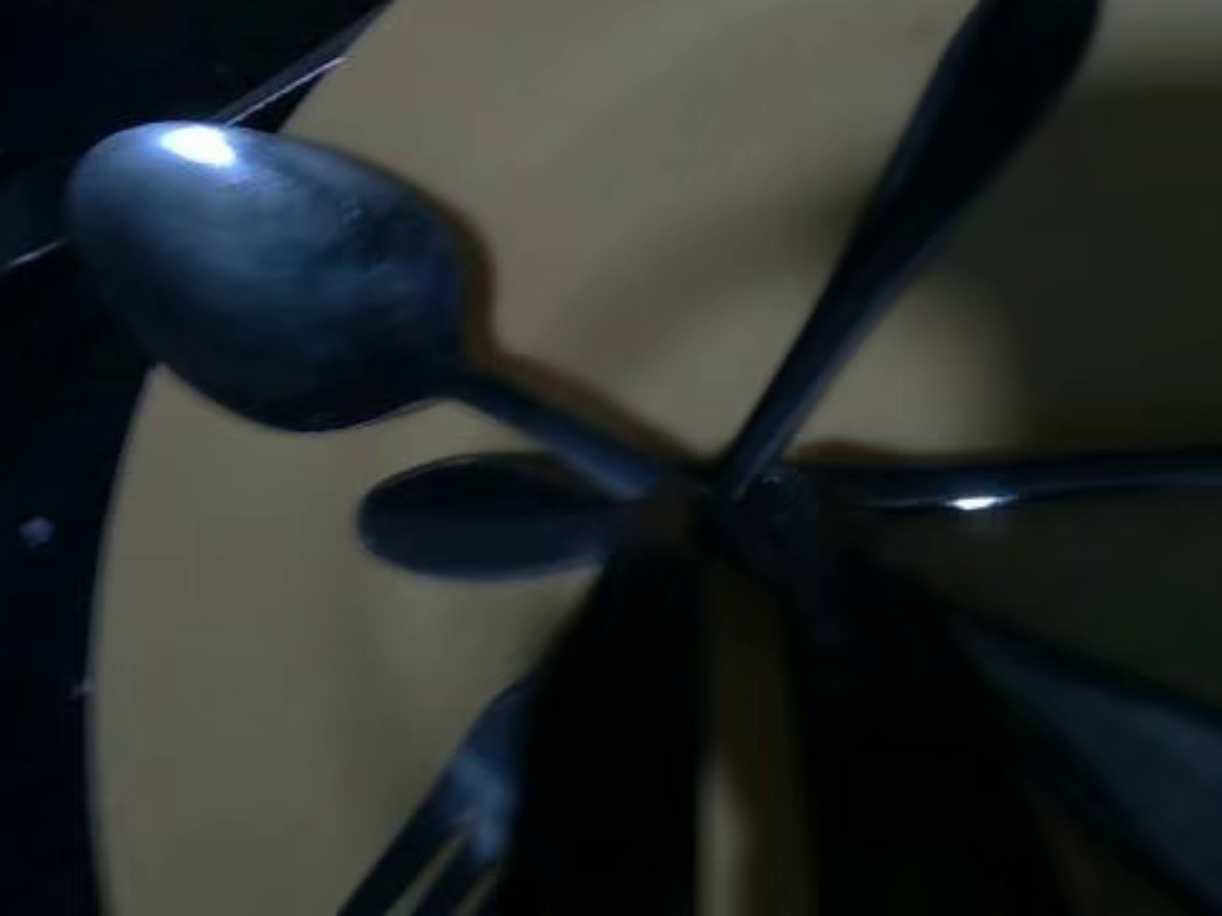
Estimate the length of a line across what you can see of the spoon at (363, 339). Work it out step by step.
Actual size ≈ 3.2 cm
Opposite edges: (345, 426), (398, 181)
Size in the image = √((398 − 345)² + (426 − 181)²) = 251 px
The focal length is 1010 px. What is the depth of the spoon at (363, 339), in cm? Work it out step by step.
Depth = focal length × actual size ÷ size in the image = 1010 × 3.2 ÷ 251 = 12.9 cm
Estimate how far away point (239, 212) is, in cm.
12.3
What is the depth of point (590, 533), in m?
0.112
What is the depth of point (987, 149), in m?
0.123
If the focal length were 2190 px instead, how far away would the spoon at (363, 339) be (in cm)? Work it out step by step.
Depth = focal length × actual size ÷ size in the image = 2190 × 3.2 ÷ 251 = 27.9 cm
